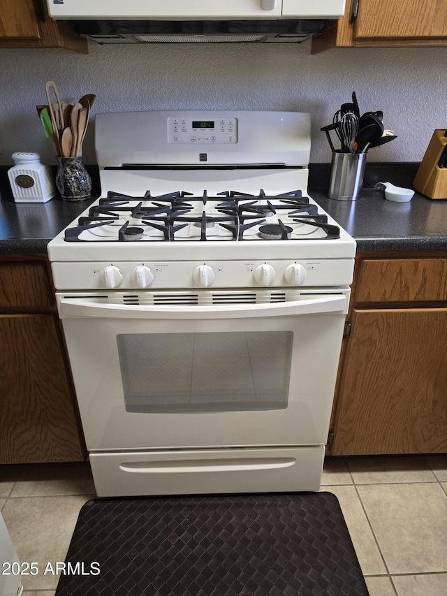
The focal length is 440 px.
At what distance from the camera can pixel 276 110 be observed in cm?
163

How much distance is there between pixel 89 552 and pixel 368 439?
94 cm

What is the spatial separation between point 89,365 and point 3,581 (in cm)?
57

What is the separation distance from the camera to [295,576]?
1.24 m

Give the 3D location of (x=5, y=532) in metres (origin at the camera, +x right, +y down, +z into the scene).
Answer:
(-0.58, 0.62, 1.16)

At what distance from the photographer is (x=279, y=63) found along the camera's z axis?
1.58 meters

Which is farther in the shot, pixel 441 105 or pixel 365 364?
pixel 441 105

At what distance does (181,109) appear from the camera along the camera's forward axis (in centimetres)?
162

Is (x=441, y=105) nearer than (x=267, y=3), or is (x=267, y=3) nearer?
(x=267, y=3)

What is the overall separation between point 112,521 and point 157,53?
1591 mm

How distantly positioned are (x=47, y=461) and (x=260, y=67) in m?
1.57

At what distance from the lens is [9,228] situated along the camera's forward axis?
1258 mm

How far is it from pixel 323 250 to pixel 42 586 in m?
1.22

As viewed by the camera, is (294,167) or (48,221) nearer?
(48,221)

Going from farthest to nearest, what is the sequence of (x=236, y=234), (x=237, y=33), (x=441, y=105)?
(x=441, y=105)
(x=237, y=33)
(x=236, y=234)

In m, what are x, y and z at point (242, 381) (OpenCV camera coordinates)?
(0.06, 0.24, 1.27)

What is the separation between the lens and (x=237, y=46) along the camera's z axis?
1.55 m

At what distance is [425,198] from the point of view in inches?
61.6

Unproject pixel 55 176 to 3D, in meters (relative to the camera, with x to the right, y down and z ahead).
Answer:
(-0.62, -0.45, 1.63)

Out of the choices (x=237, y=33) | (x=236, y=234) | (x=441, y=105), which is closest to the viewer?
(x=236, y=234)

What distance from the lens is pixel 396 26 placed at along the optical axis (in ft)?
4.10

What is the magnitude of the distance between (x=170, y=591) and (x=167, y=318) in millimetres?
758

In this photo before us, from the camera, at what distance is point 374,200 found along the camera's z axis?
5.05ft
